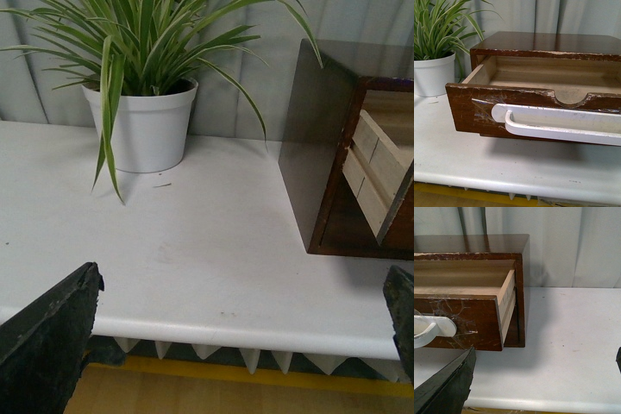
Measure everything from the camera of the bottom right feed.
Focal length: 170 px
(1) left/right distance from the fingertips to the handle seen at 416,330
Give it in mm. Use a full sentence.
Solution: Measured sideways from the fingers, the position of the handle seen at 416,330 is 147 mm left.
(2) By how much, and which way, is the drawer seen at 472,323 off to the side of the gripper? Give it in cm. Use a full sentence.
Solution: In the left-right direction, the drawer seen at 472,323 is displaced from the claw by 7.4 cm left.
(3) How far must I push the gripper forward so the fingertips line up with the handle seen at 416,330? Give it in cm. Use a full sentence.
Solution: Measured along the approach axis, the fingertips are short of the handle seen at 416,330 by 9.5 cm.
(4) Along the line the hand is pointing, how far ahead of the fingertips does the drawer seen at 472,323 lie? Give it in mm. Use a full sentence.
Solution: Depth-wise, along the approach, the drawer seen at 472,323 lies in front of the fingers by 92 mm.
